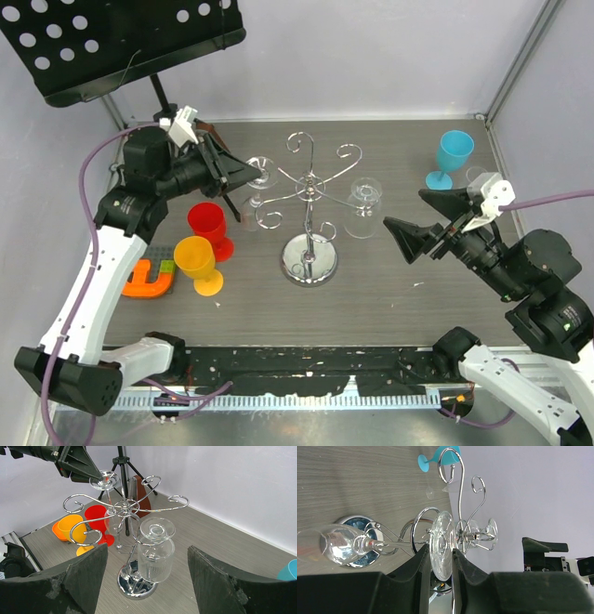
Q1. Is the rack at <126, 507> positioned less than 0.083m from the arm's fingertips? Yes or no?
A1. no

